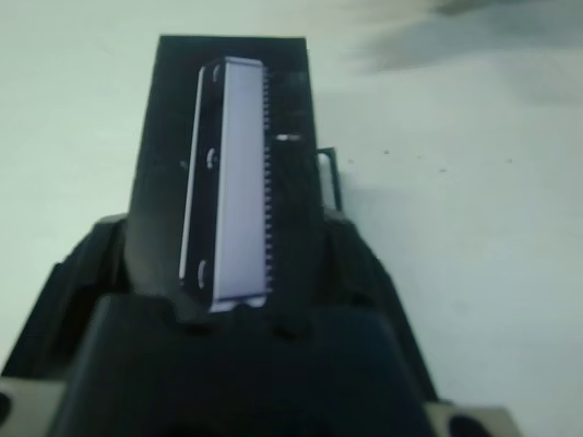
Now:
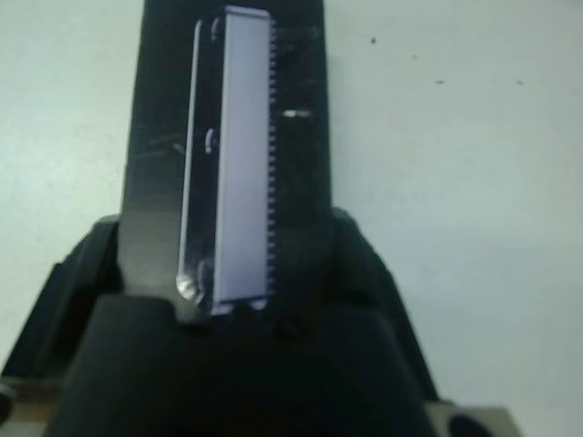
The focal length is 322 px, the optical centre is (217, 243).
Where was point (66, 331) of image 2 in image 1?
on the gripper
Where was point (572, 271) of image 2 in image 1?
out of view
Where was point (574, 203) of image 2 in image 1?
out of view
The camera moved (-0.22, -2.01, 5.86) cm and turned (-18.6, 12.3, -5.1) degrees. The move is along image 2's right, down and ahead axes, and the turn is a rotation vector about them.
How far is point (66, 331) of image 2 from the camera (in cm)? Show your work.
Match in image 1: it moves with the camera, so can't triangulate
Depth by eye ≈ 6.8 cm
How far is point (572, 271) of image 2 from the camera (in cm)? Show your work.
Match in image 1: out of view, so can't triangulate
Depth by eye ≈ 14.3 cm
